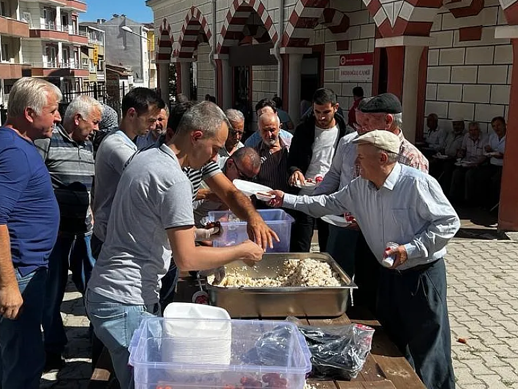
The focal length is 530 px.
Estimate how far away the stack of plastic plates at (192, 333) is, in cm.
186.8
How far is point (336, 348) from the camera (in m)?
2.285
